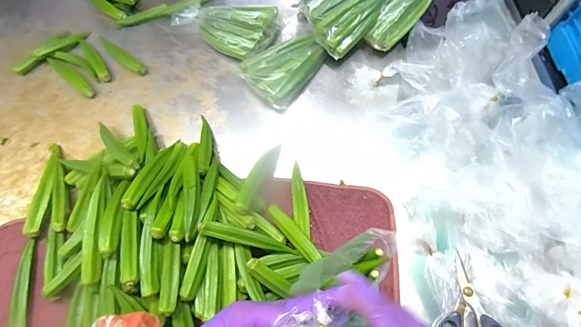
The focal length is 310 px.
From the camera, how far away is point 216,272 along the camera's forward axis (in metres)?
0.421

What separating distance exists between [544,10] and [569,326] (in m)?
0.487

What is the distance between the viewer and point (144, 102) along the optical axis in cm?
59.9

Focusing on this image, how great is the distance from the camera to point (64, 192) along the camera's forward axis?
511 mm

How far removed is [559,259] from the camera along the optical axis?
1.342 ft

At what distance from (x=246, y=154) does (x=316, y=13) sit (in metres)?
0.281

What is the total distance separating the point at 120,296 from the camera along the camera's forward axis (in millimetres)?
404

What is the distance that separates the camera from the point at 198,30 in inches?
25.35

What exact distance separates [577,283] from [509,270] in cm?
7.0

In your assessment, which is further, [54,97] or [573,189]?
[54,97]

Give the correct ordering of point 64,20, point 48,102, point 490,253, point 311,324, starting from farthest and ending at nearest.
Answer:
point 64,20 → point 48,102 → point 490,253 → point 311,324

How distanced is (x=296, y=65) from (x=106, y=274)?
0.431 m

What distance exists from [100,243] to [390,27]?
0.565m

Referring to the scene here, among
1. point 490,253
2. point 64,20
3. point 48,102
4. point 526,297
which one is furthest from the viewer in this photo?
point 64,20

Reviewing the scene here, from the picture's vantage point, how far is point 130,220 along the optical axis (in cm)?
43.2

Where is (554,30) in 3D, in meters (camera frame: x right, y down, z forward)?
(0.443, -0.222, 0.525)

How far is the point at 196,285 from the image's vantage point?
408mm

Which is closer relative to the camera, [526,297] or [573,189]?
[573,189]

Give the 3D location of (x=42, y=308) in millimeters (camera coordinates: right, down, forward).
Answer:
(-369, 215, 466)

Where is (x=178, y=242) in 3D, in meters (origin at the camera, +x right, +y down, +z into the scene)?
(-0.149, 0.105, 0.416)

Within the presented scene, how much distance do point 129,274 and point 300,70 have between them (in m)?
0.402

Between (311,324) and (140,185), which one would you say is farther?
(140,185)

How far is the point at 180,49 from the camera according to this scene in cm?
64.7
